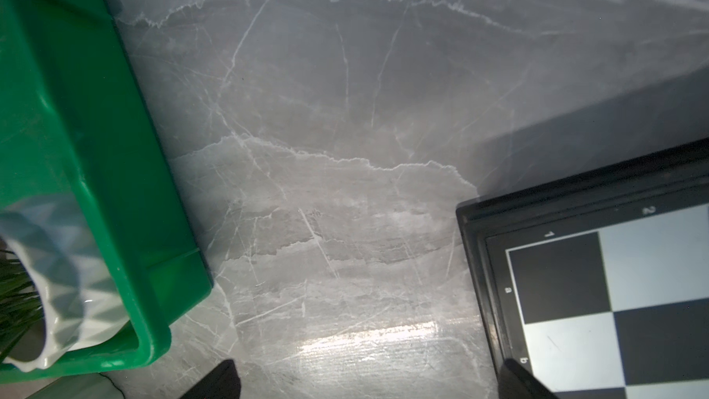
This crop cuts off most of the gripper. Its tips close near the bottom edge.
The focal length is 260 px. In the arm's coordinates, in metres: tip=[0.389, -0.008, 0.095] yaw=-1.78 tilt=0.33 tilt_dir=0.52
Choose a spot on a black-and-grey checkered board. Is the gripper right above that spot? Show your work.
Black-and-grey checkered board: at (650, 299)
Spot straight below the gripper: (398, 278)
Error right in the image ~ 0.110 m
Error up in the image ~ 0.018 m, after correcting for the viewing angle (in raw pixels, the point is below the landing spot)
Image right, in the arm's axes = (cos(yaw), sin(yaw)) = (cos(-1.78), sin(-1.78)) = (-0.208, -0.978)
Image up, in the arm's axes = (-sin(yaw), cos(yaw)) = (0.978, -0.208)
Move = error right * image right + error up * image up = 0.110 * (-0.208, -0.978) + 0.018 * (0.978, -0.208) = (-0.005, -0.111) m
New position = tip + move = (0.389, -0.008) + (-0.005, -0.111) = (0.384, -0.119) m
Distance to move = sqrt((-0.005)**2 + (-0.111)**2) = 0.111 m
Lined up (within 0.02 m)? 0.111 >= 0.02, so no
